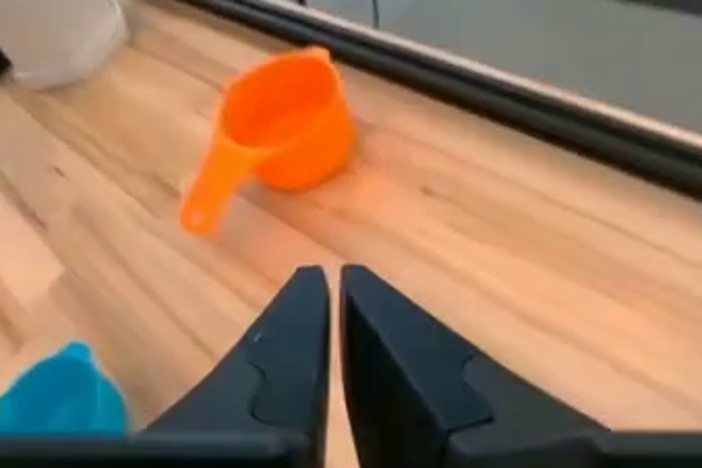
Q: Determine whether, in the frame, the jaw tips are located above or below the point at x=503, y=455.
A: above
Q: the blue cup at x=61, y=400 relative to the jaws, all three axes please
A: 0.137 m left, then 0.212 m down, then 0.229 m forward
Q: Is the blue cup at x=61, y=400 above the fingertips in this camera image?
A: no
